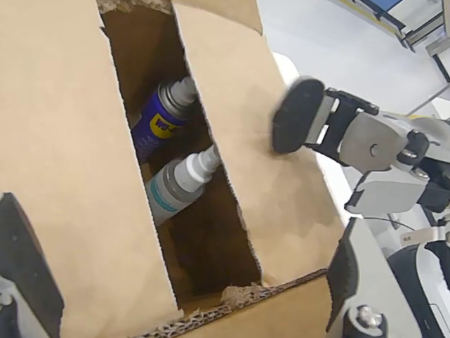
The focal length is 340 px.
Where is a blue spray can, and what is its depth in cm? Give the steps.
Pixel: (167, 111)
Endpoints: (145, 104), (177, 130)
Apparent span = sqrt((177 - 145)**2 + (130 - 104)**2) = 41 px
Actual span ~ 3.7 cm
Depth = focal length * actual span / apparent span = 340 * 3.7 / 41 = 30.7 cm
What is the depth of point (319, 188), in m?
0.29
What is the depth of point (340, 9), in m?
3.31
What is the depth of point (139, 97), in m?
0.38
